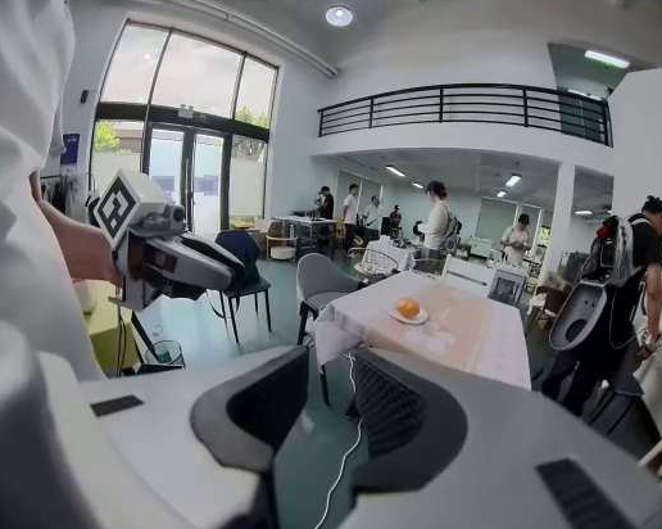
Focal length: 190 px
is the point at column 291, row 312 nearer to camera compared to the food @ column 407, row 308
No.

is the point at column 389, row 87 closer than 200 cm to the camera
No.

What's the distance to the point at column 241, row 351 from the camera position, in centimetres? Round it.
Approximately 140 cm.

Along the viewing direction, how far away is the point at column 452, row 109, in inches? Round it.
Approximately 102 in.

